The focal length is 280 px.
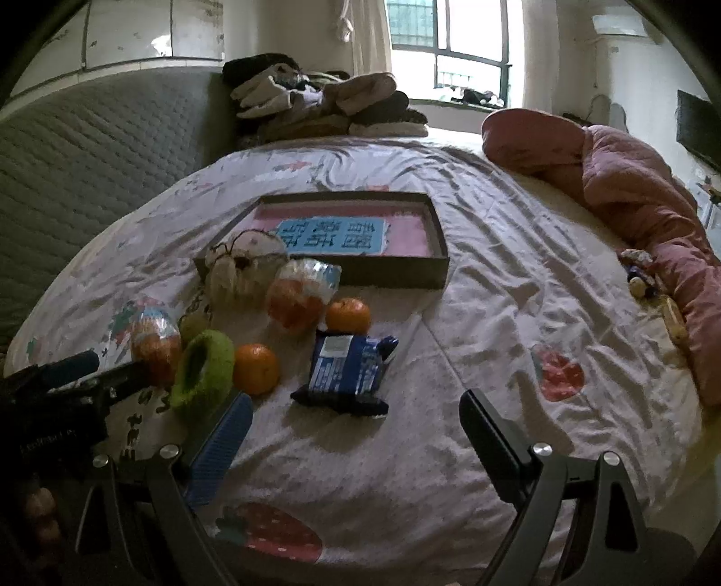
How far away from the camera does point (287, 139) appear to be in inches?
45.77

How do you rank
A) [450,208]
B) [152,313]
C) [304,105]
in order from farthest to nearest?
[304,105] > [450,208] > [152,313]

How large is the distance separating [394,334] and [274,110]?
137.7 centimetres

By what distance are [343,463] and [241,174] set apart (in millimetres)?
787

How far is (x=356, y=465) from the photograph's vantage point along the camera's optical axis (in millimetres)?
158

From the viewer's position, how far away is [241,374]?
0.617 ft

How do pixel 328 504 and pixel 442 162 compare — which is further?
pixel 442 162

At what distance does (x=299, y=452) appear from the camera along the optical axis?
164 millimetres

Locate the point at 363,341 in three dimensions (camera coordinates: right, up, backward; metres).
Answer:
(0.004, -0.019, -0.202)

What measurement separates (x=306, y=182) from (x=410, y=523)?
2.054 ft

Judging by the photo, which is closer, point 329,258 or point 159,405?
point 159,405

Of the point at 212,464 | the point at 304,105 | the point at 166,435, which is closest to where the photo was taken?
the point at 212,464

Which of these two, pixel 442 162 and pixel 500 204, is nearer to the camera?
pixel 500 204

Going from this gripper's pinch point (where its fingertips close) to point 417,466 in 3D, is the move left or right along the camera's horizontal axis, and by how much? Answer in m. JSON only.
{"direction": "right", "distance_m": 0.037}

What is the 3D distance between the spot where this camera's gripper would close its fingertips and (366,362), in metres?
0.061

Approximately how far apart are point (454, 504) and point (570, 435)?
0.367ft

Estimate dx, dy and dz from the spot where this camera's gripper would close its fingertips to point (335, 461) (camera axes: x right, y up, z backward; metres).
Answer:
(-0.015, -0.057, -0.030)

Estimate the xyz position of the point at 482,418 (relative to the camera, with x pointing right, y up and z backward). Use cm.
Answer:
(4.4, -3.6, -8.6)

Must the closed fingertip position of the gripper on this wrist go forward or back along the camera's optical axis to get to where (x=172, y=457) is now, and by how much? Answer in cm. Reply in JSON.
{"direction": "back", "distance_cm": 6.9}

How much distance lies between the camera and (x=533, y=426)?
0.161 metres

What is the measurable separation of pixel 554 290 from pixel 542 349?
4.26 inches

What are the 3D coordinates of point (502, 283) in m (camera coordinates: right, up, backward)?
(0.165, 0.036, -0.285)

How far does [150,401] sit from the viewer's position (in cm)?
18.9

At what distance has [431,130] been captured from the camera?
1284 mm

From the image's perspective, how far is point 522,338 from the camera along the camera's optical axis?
0.213 m

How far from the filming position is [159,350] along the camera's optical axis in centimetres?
18.7

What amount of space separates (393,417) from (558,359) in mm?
166
